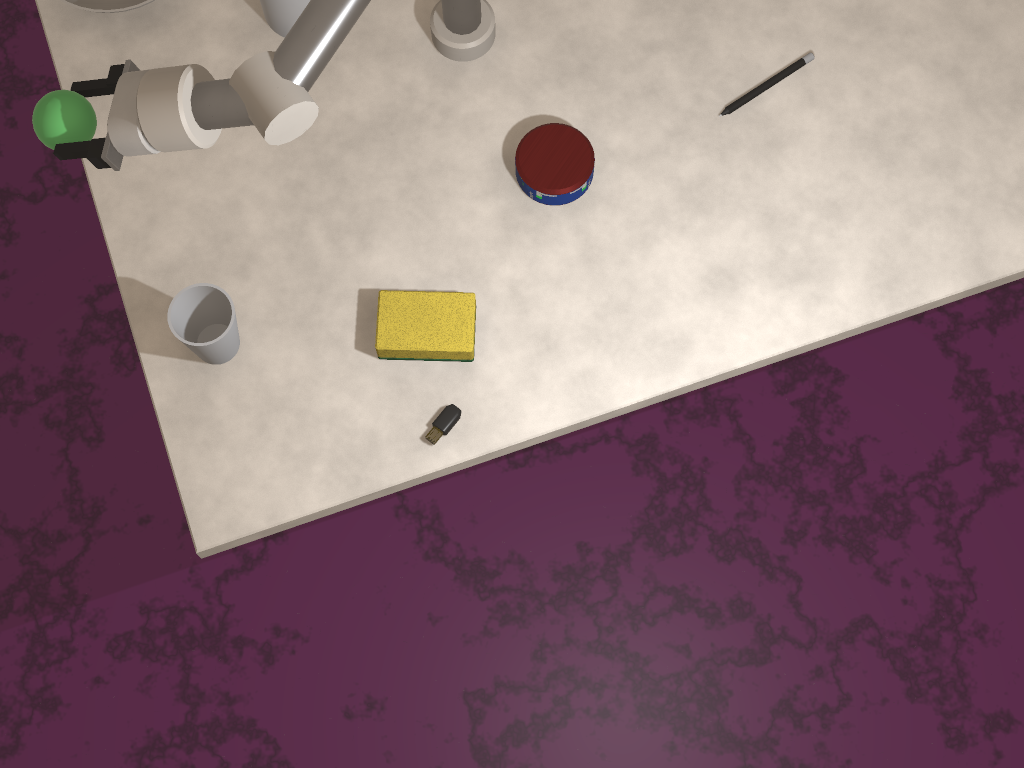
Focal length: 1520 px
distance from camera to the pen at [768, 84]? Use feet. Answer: Depth: 5.5 feet.
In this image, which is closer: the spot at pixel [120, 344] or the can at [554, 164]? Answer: The closer one is the can at [554, 164].
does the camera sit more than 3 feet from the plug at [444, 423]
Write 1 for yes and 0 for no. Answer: 1
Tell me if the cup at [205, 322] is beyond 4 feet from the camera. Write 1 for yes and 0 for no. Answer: 1
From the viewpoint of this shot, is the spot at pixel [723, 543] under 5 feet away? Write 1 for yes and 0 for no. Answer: 0
